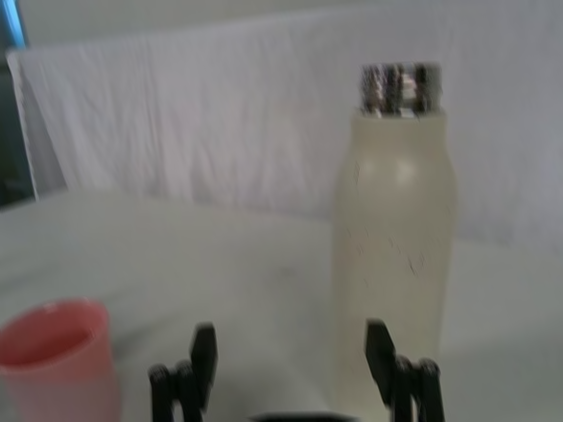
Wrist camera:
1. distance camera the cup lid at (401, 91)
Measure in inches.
It's roughly 6.3 inches from the lens.
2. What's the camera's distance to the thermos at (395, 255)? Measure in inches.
6.8 inches or so.
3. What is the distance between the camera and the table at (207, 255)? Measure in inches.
Depth: 20.4 inches.
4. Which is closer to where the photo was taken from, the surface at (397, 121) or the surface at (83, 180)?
Going with the surface at (397, 121).
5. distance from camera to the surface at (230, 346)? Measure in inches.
Approximately 13.2 inches.
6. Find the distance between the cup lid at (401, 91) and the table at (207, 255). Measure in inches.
They're about 15.9 inches apart.
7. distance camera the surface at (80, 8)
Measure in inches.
Approximately 36.7 inches.
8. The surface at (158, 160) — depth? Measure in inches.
Around 31.0 inches.
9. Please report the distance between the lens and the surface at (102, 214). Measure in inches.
The camera is 27.7 inches from the surface at (102, 214).
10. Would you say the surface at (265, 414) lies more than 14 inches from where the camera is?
no
